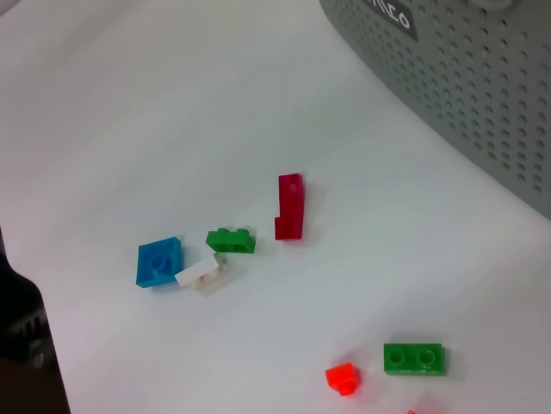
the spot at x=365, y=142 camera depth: 369 mm
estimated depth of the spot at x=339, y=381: 291 mm
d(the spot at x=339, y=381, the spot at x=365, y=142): 165 mm
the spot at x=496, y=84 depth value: 233 mm
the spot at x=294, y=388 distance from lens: 313 mm
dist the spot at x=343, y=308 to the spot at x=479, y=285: 79 mm
